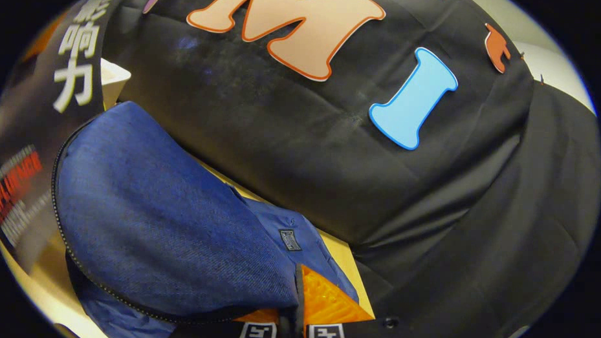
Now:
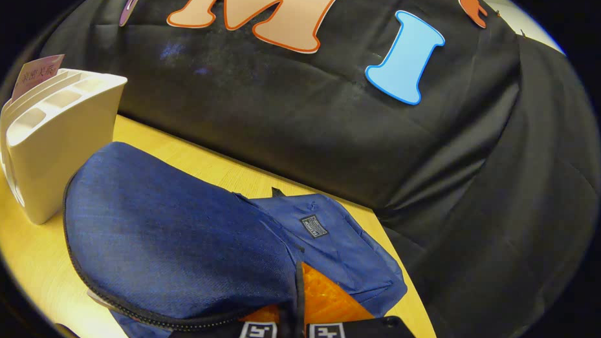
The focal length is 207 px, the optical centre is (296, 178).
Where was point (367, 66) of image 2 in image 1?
[372, 104]
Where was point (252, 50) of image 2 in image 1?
[262, 66]
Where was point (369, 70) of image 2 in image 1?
[373, 108]
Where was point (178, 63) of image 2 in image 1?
[186, 65]
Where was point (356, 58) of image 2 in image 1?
[363, 93]
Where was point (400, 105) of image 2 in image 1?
[397, 148]
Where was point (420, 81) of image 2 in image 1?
[422, 126]
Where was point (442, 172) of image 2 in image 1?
[424, 216]
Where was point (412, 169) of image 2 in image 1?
[394, 211]
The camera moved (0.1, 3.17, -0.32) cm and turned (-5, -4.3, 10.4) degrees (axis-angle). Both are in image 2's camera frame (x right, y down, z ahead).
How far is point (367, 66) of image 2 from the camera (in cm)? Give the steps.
Match in image 1: (372, 104)
Lens distortion: too large to triangulate
Estimated depth ≈ 37.5 cm
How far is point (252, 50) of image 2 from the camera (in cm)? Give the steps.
Match in image 1: (262, 66)
Lens distortion: too large to triangulate
Estimated depth ≈ 34.9 cm
